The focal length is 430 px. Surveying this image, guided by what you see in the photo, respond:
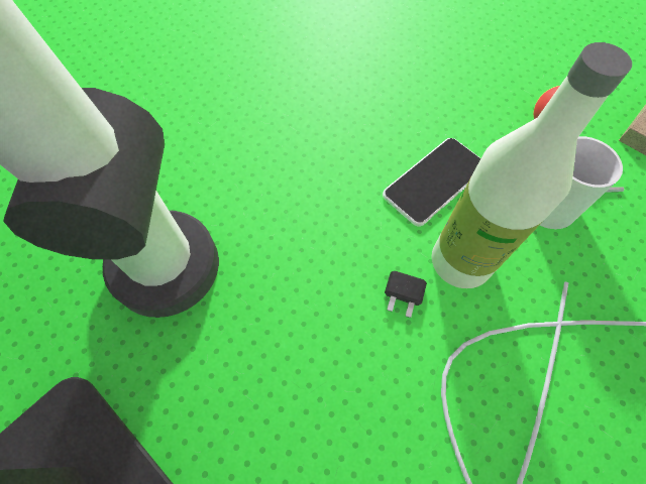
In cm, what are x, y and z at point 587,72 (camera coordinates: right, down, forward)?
(16.2, -10.4, 26.1)

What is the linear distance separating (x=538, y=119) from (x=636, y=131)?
1.294 ft

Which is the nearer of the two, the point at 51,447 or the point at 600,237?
the point at 51,447

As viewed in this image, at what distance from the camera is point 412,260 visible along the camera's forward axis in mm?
531

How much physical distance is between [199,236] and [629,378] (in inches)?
20.02

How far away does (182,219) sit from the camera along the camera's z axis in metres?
0.516

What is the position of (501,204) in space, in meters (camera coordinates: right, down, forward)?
(0.150, -0.032, 0.358)

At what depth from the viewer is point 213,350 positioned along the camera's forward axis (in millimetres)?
480

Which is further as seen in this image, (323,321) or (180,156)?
(180,156)

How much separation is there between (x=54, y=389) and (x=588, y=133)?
2.501ft

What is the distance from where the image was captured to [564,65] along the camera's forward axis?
2.252 feet

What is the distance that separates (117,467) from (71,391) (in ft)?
0.313

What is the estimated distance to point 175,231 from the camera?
44.4 cm

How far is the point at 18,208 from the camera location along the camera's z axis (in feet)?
0.973

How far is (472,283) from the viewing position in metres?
0.500

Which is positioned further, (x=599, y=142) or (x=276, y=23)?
(x=276, y=23)

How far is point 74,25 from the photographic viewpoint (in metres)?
0.725
